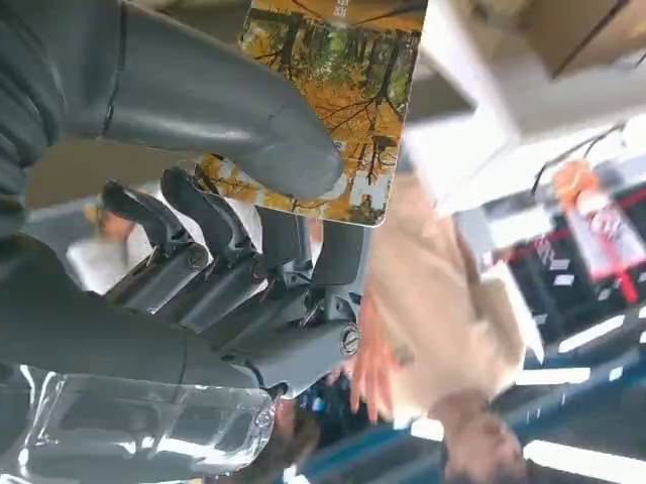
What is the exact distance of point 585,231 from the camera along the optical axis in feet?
2.142

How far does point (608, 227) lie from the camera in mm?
651

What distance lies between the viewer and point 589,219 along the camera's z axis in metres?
0.652

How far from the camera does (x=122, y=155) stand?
315 mm

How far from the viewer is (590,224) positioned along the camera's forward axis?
2.141 feet

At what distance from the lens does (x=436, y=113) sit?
37.4cm

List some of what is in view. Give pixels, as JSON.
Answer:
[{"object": "card", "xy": [335, 92]}]

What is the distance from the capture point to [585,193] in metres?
0.653

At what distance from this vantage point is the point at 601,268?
2.141 feet
